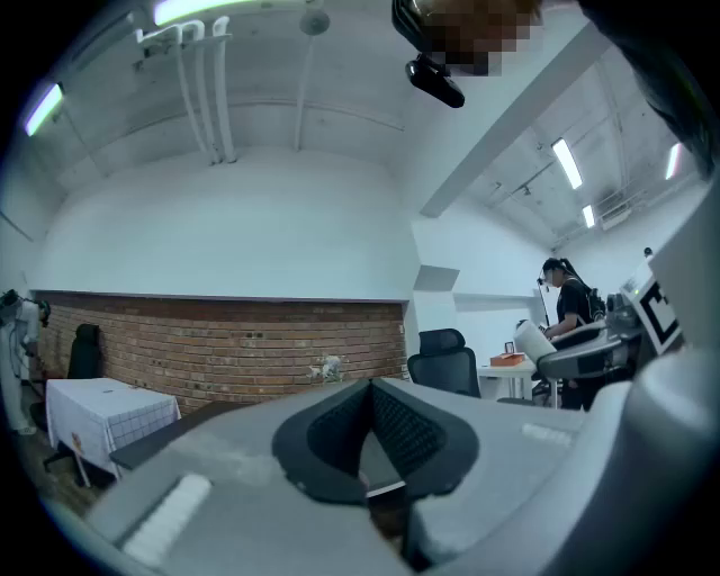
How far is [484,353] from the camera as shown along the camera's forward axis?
55.60 inches

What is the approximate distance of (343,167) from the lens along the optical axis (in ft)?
4.78

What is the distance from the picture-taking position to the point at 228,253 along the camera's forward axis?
89.7 cm

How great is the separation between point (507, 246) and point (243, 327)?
126.75 inches

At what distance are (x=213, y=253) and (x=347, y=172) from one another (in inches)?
52.78

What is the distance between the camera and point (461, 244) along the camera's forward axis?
1.59m

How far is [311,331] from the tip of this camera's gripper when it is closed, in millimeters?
1034

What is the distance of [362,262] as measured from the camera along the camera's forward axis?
1181 mm

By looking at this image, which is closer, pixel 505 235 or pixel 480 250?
pixel 480 250

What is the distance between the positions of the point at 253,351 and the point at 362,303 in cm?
79.9

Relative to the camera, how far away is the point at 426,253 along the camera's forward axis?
44.55 inches

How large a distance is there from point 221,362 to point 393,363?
114.6 cm

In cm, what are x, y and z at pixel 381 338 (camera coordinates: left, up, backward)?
(-13.7, -34.6, -119.6)

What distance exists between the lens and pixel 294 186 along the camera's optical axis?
3.954 ft

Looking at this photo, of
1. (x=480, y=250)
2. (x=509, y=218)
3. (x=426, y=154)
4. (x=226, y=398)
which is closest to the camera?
(x=226, y=398)

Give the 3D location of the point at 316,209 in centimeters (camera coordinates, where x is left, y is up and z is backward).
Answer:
(35.3, 61.7, -119.6)

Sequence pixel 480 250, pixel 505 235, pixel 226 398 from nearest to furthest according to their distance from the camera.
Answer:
pixel 226 398 → pixel 480 250 → pixel 505 235

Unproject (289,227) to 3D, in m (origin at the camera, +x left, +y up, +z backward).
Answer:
(0.508, 0.436, -1.081)

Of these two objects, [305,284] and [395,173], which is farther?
[395,173]

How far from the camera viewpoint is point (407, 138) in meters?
1.30

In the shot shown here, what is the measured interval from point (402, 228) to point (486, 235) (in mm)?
1430

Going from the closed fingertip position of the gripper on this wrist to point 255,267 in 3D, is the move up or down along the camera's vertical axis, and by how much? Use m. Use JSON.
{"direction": "up", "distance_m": 0.197}

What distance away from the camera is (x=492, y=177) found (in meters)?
1.70

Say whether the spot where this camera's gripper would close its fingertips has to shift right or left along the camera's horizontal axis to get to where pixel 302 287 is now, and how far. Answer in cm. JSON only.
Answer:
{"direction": "left", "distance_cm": 37.8}

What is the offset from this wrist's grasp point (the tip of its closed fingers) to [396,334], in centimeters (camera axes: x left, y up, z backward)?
(-24.4, -28.0, -112.7)

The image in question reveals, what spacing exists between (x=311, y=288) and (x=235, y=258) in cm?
52.5
